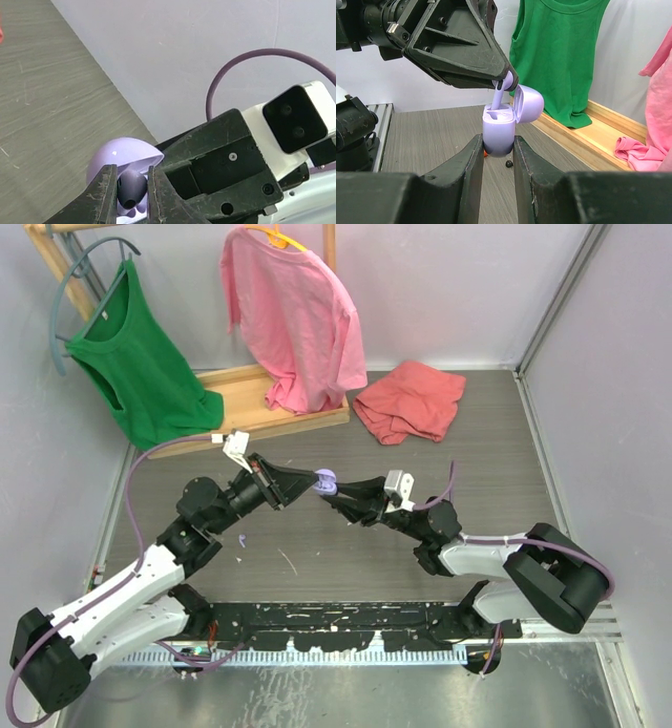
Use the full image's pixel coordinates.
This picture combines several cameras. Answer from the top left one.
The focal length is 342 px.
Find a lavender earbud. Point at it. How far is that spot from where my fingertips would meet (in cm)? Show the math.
Where the fingertips would meet: at (128, 173), depth ≈ 14.9 cm
Lavender earbud: at (131, 188), depth ≈ 14.4 cm
Ahead = object depth − fingertip depth = 14.4 − 14.9 = -0.5 cm
Right of the fingertips ≈ 0.1 cm
Down from the fingertips ≈ 0.6 cm
Total distance = √(ahead² + right² + down²) = √((-0.5)² + 0.1² + 0.6²) = 0.8 cm
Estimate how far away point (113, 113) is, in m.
0.718
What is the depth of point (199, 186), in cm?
24.2
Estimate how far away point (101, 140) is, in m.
0.635
